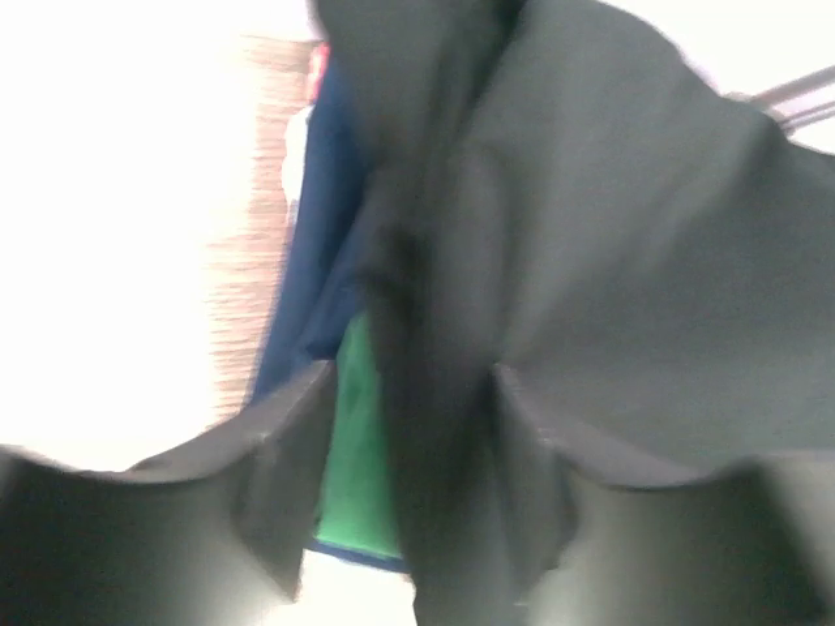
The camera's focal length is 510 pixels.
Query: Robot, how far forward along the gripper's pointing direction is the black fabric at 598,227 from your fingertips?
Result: 0.060m
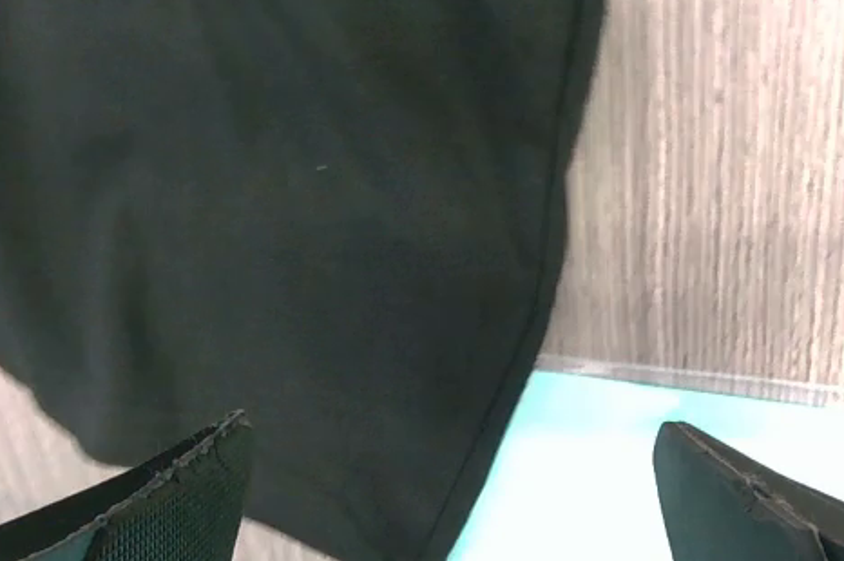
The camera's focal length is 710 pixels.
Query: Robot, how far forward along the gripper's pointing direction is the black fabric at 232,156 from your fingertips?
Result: 0.074m
